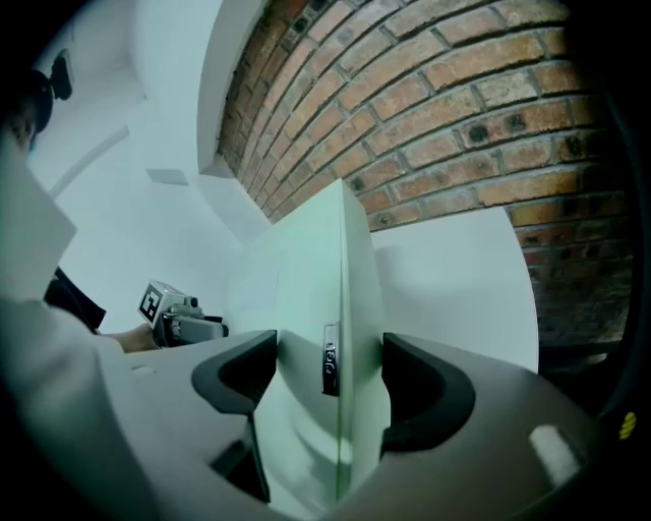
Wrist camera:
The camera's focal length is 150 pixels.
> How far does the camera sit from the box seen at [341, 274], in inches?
It's 4 in away.
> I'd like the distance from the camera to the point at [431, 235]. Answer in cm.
Roughly 29 cm.
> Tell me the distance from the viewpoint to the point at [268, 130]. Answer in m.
Close to 0.40 m.
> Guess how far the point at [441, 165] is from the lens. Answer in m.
The point at [441, 165] sits about 0.23 m away.
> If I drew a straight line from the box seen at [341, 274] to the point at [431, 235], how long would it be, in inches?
Straight line: 11 in.
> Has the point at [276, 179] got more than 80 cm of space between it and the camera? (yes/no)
No.
